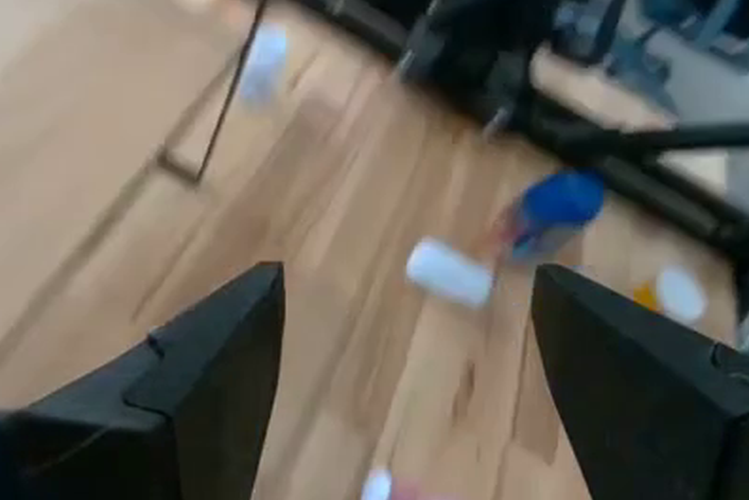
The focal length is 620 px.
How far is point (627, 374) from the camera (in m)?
0.076
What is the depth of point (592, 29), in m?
0.401
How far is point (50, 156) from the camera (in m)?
0.264
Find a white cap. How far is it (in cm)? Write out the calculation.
Pixel: (678, 288)
Edges: (656, 283), (703, 306)
Size in the image = √((703 - 656)² + (306 - 283)²) = 52 px
Actual size ≈ 4.4 cm
Distance from the camera = focal length × actual size / size in the image = 620 × 4.4 / 52 = 52.5 cm
